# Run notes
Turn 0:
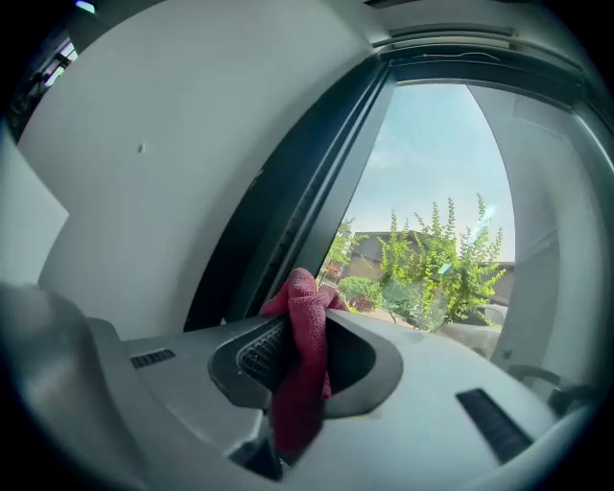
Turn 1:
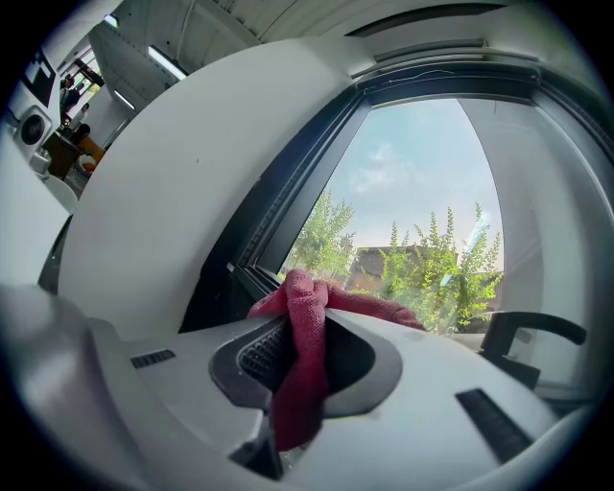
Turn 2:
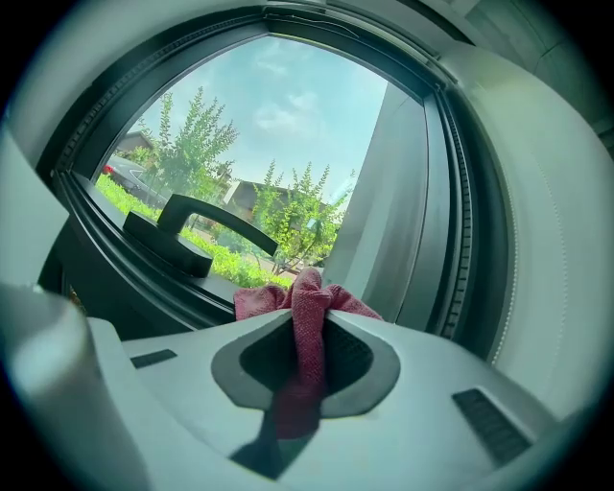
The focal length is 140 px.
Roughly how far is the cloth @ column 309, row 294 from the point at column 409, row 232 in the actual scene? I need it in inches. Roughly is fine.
10
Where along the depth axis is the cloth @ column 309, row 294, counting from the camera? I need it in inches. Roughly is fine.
4
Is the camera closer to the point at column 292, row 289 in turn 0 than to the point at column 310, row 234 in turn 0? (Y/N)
Y
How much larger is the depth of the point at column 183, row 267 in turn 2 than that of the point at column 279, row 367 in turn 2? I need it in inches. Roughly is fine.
1
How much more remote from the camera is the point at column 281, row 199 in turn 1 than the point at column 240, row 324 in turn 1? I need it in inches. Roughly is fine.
8
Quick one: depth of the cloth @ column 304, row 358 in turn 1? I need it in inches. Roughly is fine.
3
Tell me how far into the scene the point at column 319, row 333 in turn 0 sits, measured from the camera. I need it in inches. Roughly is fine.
3
